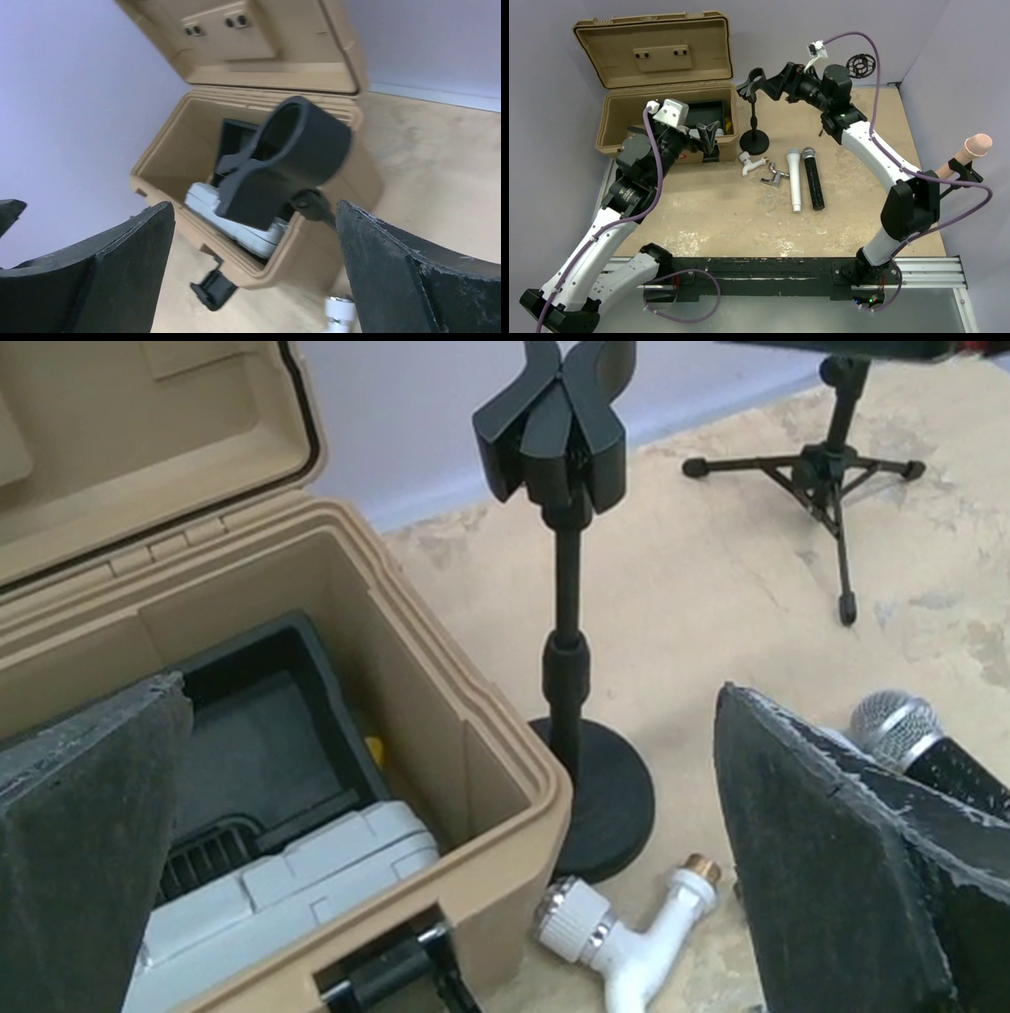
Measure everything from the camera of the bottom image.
(1) Give the horizontal offset in the image from the fingertips to the empty clip at (568, 380). Use inches.
Solution: 1.3 in right
(2) Lateral offset, tool tip to the white-grey box at (290, 884), in inches?
Solution: 3.0 in left
(3) How far does the TCP still need to travel forward to reach the level of the white-grey box at (290, 884), in inches?
Solution: 2.4 in
